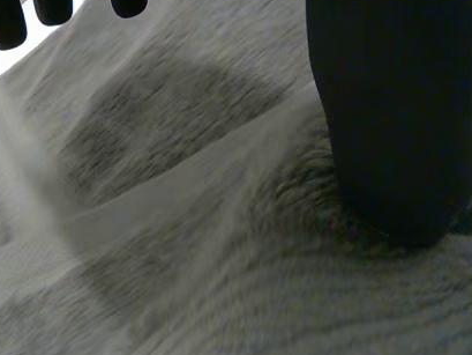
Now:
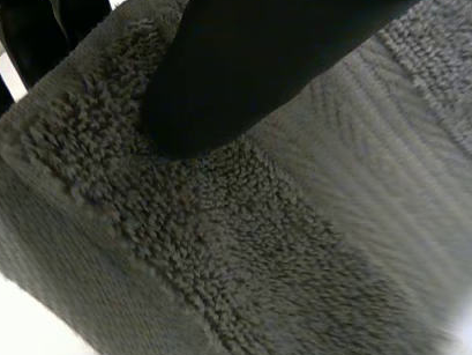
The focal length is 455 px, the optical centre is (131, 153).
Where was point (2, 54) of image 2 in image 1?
out of view
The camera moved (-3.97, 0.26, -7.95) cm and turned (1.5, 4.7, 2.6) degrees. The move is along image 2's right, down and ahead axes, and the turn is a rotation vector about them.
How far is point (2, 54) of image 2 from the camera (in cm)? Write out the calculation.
Match in image 1: out of view, so can't triangulate
Depth by eye ≈ 64.9 cm
